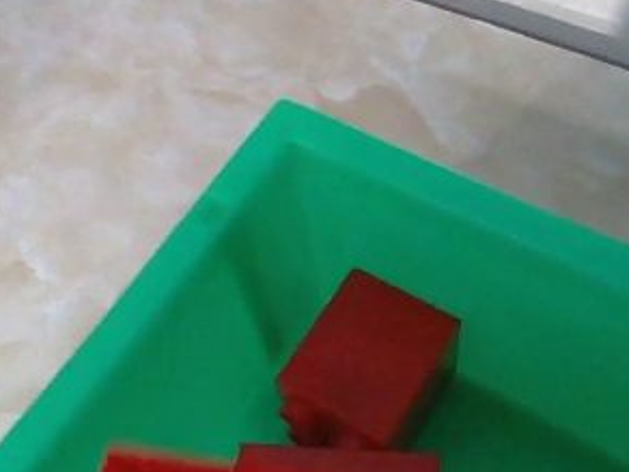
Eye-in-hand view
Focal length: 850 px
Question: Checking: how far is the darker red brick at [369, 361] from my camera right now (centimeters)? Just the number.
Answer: 21

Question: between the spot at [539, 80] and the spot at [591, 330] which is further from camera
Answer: spot at [539, 80]

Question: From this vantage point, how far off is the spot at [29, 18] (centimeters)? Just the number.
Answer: 34

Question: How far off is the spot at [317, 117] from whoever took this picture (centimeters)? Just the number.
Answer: 20

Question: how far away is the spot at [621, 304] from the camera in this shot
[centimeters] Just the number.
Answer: 17

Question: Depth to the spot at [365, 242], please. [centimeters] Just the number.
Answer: 21

